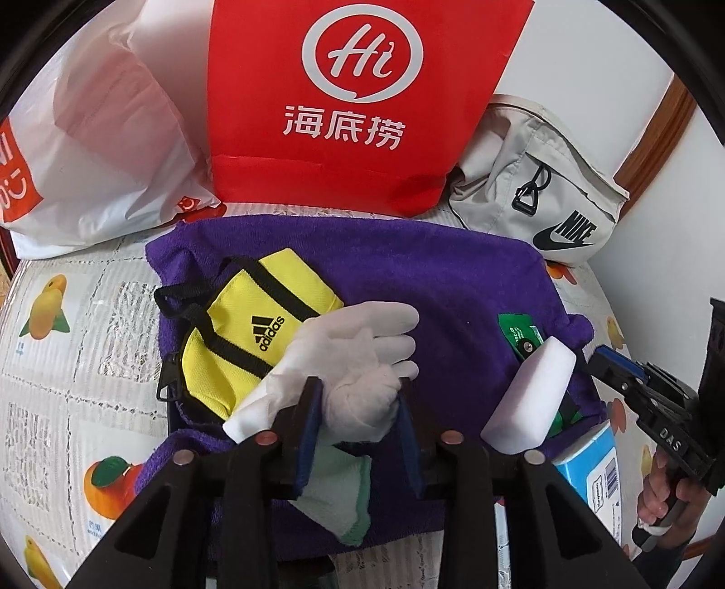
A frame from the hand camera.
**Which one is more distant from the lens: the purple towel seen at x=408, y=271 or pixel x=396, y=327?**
The purple towel seen at x=408, y=271.

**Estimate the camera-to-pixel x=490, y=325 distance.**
231 mm.

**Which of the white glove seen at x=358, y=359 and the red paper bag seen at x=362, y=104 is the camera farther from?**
The red paper bag.

